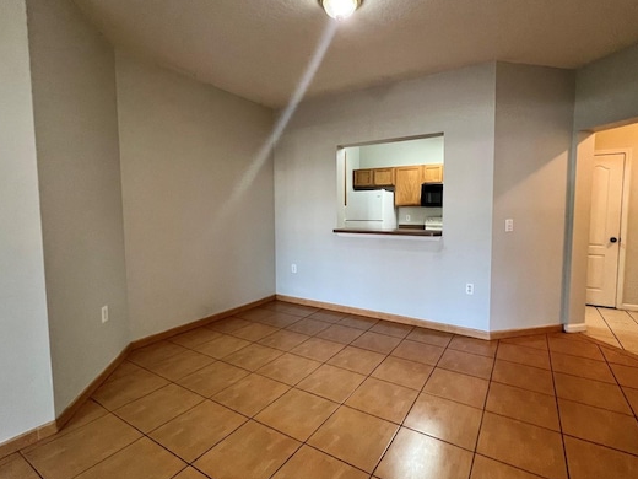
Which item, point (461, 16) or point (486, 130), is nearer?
point (461, 16)

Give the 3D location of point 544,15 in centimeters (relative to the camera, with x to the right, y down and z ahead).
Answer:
(154, -153, 190)

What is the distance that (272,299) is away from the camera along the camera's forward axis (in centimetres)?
434

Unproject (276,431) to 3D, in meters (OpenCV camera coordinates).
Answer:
(-0.23, 1.08, 1.78)

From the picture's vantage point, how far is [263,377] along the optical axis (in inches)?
92.8

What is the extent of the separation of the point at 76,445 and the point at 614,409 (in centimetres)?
314

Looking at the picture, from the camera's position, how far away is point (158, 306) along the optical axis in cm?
304

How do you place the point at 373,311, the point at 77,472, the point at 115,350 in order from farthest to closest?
the point at 373,311 → the point at 115,350 → the point at 77,472

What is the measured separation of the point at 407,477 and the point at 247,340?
195cm

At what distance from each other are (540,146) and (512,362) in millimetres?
1993

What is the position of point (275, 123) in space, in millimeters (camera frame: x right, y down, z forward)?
(-571, -1584, 4115)

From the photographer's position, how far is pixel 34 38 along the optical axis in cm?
169

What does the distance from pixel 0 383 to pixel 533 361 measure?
3465 mm

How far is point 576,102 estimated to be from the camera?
269 cm

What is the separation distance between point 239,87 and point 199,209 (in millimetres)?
1418

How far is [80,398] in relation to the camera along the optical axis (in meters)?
2.08

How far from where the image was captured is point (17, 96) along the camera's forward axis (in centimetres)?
163

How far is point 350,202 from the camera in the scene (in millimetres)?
5578

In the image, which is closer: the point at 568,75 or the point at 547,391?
the point at 547,391

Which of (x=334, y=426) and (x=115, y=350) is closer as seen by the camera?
(x=334, y=426)

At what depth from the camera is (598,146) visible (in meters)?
3.48

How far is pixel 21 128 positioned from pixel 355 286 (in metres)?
3.06

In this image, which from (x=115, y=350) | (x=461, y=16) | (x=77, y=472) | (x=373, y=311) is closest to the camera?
(x=77, y=472)
